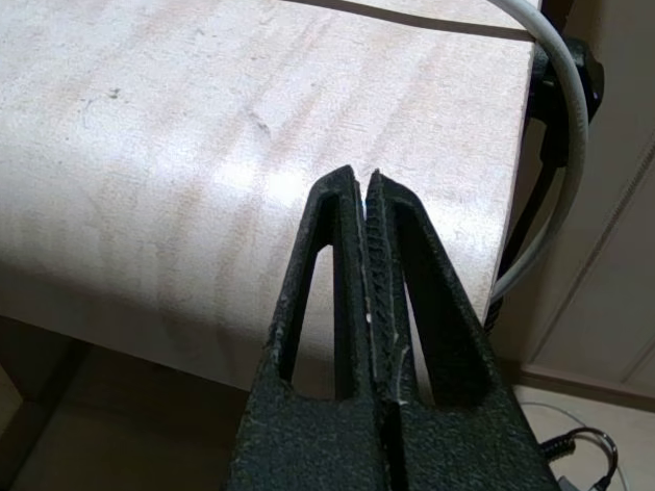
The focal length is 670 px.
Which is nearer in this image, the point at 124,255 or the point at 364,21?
the point at 124,255

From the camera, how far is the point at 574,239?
2.388 ft

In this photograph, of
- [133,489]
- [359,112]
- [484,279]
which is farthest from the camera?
[133,489]

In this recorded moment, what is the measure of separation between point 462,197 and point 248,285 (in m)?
0.060

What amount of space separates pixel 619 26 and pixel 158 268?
481 mm

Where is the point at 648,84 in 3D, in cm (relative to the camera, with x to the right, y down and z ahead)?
(26.8, -13.5, 56.4)

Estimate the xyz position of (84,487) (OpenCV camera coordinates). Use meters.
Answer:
(-0.315, 0.314, 0.872)

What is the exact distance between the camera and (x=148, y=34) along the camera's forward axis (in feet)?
0.693

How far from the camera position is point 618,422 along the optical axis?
98.9 cm

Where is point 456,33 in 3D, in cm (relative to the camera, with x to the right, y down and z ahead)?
(4.2, -7.0, 21.9)

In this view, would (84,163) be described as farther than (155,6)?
No

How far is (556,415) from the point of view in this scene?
38.97 inches

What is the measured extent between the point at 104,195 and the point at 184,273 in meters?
0.030

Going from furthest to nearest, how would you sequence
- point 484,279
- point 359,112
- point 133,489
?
1. point 133,489
2. point 359,112
3. point 484,279

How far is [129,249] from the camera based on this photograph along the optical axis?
0.588ft

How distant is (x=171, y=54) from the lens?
206 millimetres

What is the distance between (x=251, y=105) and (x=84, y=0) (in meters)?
0.078

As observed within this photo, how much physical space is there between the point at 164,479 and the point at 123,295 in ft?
2.531

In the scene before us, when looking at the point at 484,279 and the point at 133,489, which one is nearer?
the point at 484,279

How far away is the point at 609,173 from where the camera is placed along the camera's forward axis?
2.117ft

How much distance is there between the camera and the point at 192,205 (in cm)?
17.6

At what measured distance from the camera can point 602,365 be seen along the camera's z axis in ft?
3.004
